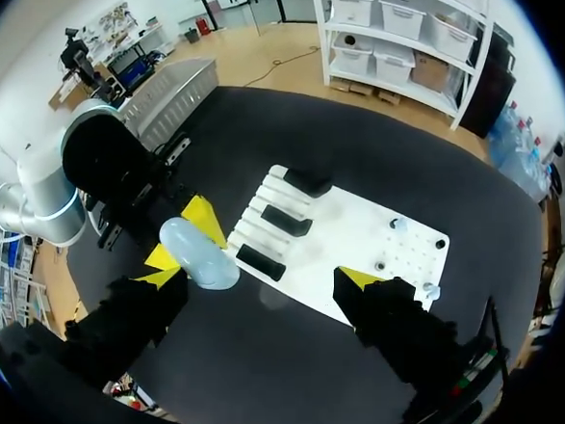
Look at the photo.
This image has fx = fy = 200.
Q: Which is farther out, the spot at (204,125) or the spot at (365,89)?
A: spot at (365,89)
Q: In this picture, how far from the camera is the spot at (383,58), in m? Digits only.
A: 0.964
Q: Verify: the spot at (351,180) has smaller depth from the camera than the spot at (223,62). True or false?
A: True.
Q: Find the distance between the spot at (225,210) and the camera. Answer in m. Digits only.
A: 0.303
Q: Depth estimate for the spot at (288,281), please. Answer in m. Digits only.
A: 0.246
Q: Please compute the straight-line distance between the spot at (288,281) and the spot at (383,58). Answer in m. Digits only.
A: 1.502
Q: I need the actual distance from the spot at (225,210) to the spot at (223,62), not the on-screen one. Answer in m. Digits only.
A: 2.558
